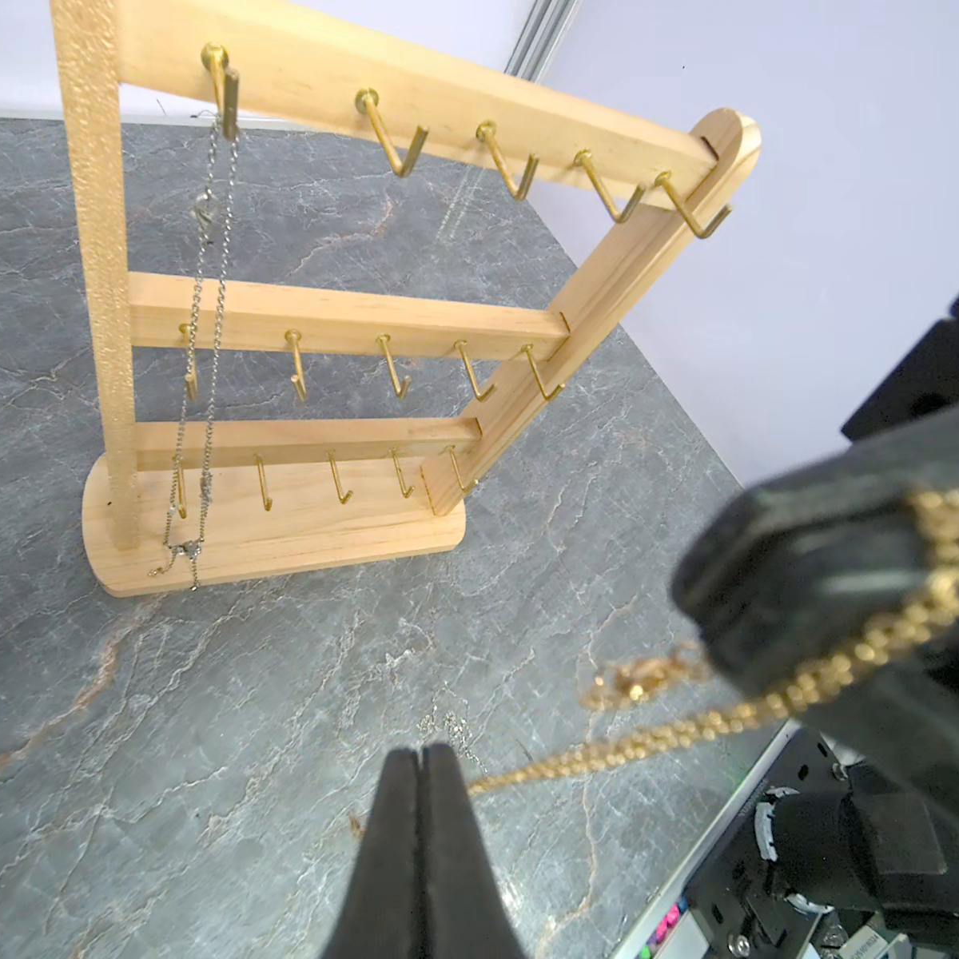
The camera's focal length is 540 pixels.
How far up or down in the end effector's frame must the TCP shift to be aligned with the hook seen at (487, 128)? 10.2 cm up
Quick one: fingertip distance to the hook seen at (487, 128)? around 16.8 cm
